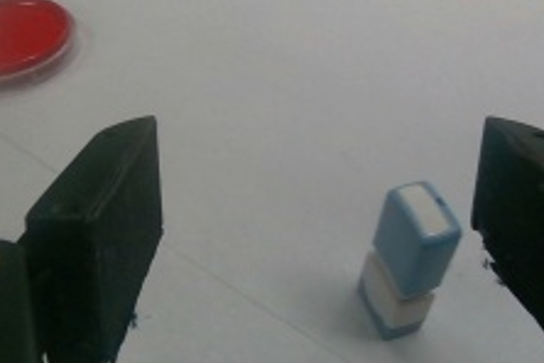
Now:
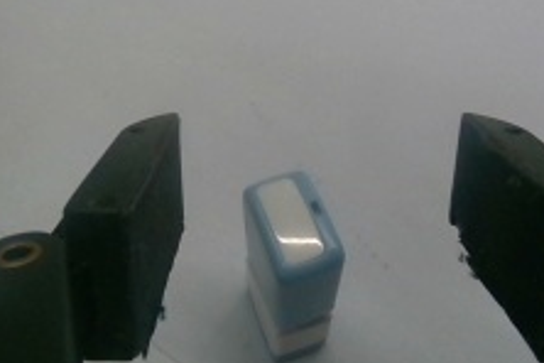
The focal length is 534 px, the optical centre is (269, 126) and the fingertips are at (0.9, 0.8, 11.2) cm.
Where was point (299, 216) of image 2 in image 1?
[430, 206]
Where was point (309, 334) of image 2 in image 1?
[418, 310]
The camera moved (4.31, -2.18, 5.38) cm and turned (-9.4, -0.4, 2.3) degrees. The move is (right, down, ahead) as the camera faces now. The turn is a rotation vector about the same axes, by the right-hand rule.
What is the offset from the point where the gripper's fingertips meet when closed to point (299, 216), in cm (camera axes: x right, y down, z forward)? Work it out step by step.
Same point in image 1: (430, 206)
Lens distortion: small
With the camera's turn undone = (430, 206) rotated by (9.4, 0.4, -2.3) degrees = (434, 111)
Shift in x = 434 - 299 = 135 px
Pixels from centre = 434 - 269 = 165 px
Depth = (focal length * move right - pixels from centre * move ahead) / shift = (534 * 4.31 - 165 * 5.38) / 135 = (2301.54 - 887.7) / 135 = 1413.84 / 135 = 10.5 cm
Right of the camera = (x - centre x) * depth / focal length = (299 - 269) * 10.5 / 534 = 0.6 cm
Down from the camera = (y - centre y) * depth / focal length = (216 - 126) * 10.5 / 534 = 1.8 cm
Offset = (right, down, depth) - fingertips = (0.6, 1.8, 10.5) - (0.9, 0.8, 11.2) = (-0.3, 1.0, -0.7) cm
Is that point where the fingertips would close? yes
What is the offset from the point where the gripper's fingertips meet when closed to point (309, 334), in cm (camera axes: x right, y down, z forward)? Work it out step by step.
Same point in image 1: (418, 310)
Lens distortion: small
With the camera's turn undone = (418, 310) rotated by (9.4, 0.4, -2.3) degrees = (421, 211)
Shift in y = 211 - 334 = -123 px
Pixels from centre = 211 - 126 = 85 px
Depth = (focal length * move down - pixels from centre * move ahead) / shift = (534 * (-2.18) - 85 * 5.38) / (-123) = (-1164.12 - 457.3) / (-123) = -1621.42 / (-123) = 13.2 cm
Right of the camera = (x - centre x) * depth / focal length = (309 - 269) * 13.2 / 534 = 1.0 cm
Down from the camera = (y - centre y) * depth / focal length = (334 - 126) * 13.2 / 534 = 5.1 cm
Offset = (right, down, depth) - fingertips = (1.0, 5.1, 13.2) - (0.9, 0.8, 11.2) = (0.1, 4.3, 2.0) cm
Is that point where the fingertips would close? no
